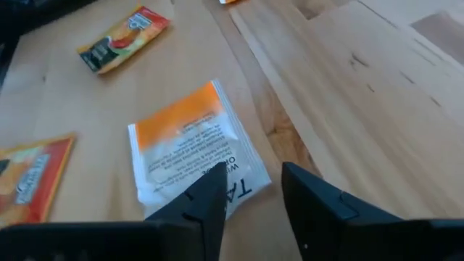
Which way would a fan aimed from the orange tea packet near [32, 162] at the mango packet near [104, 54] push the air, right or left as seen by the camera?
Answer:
right
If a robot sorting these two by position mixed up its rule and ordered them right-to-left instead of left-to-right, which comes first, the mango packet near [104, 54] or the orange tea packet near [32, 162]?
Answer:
the mango packet
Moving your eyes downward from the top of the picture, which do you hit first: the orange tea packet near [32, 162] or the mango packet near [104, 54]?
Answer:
the mango packet
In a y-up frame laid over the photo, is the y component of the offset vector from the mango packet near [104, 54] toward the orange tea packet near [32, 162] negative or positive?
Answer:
negative
